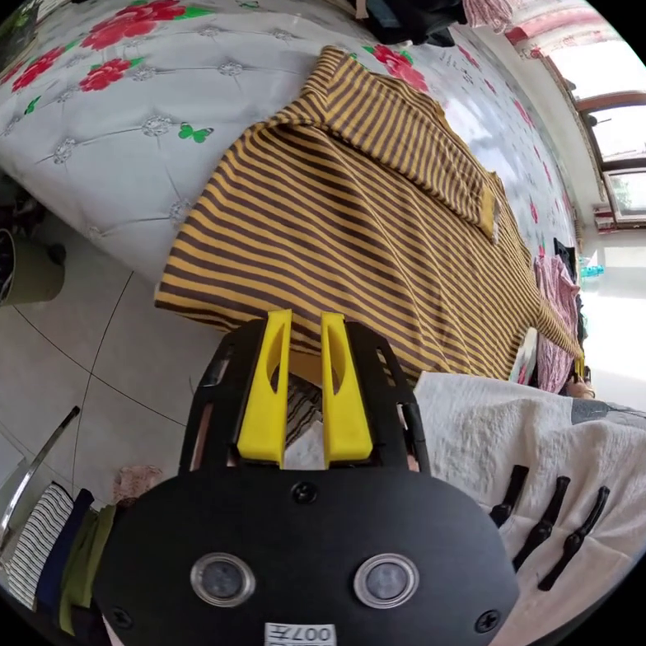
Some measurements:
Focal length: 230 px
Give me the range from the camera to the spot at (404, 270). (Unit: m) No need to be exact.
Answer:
0.29 m
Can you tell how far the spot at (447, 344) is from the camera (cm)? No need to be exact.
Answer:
32 cm
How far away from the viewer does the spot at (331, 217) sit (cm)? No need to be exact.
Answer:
25 cm
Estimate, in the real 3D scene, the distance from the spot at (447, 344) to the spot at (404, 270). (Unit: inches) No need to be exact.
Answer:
5 in
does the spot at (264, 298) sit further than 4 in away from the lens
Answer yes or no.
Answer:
Yes
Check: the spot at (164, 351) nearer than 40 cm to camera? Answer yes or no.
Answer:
No
